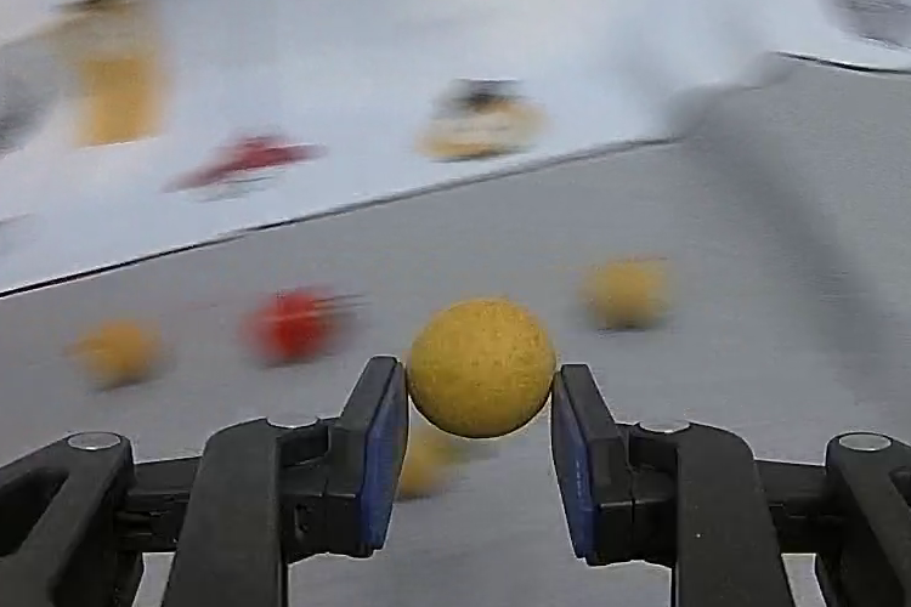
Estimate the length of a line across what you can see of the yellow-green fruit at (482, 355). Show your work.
True size ≈ 2.3 cm
Endpoints: (482, 298), (482, 437)
Size in the image = 437 - 298 = 139 px
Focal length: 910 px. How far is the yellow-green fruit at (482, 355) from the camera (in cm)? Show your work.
Distance = focal length × true size / size in the image = 910 × 2.3 / 139 = 15.1 cm
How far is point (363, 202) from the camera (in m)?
0.458
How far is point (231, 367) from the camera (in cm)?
37.9
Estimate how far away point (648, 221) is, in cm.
38.9
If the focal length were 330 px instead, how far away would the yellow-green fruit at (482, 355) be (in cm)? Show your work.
Distance = focal length × true size / size in the image = 330 × 2.3 / 139 = 5.5 cm
